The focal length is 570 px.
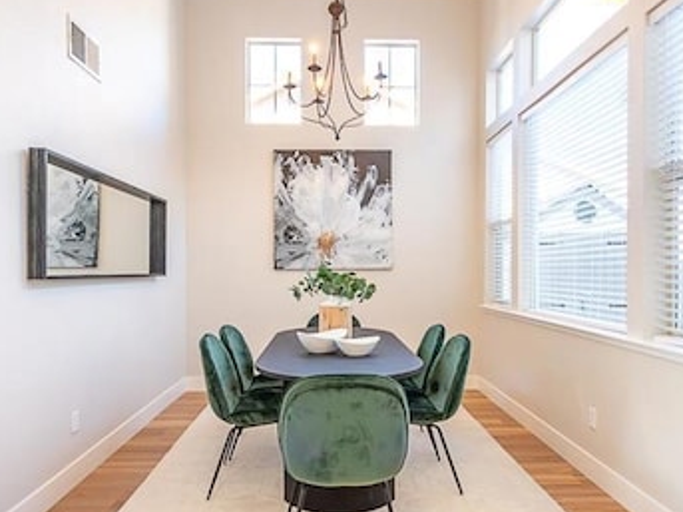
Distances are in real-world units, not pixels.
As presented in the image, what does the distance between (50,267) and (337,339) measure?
149 centimetres

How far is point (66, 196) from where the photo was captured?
298 centimetres

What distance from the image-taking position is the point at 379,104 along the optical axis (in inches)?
225

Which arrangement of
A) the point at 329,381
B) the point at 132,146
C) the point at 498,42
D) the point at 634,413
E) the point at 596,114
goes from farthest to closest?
the point at 498,42
the point at 132,146
the point at 596,114
the point at 634,413
the point at 329,381

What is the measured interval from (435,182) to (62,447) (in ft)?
13.2

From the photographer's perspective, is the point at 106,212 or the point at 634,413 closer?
the point at 634,413

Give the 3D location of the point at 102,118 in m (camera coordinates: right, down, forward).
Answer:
(-1.50, -0.86, 3.61)

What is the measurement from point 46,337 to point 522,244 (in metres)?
3.46

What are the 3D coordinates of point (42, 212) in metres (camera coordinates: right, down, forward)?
(-1.40, -0.20, 2.68)

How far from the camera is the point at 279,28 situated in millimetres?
5644

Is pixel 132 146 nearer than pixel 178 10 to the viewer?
Yes

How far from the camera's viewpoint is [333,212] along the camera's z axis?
5.61 meters

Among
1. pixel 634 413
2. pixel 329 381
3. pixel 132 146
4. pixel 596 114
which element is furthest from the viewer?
pixel 132 146

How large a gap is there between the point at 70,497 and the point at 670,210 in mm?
3309

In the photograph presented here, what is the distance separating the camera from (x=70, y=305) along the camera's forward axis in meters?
3.13

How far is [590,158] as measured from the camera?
11.4ft

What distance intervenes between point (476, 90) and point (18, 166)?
4.37 meters

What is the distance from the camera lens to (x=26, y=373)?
2.64m

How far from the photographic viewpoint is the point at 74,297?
3185 mm

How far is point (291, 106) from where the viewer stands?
5.66 m

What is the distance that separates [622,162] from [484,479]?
1884 mm

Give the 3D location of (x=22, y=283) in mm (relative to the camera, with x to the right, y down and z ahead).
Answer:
(-1466, 131, 2618)

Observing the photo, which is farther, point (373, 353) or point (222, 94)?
point (222, 94)
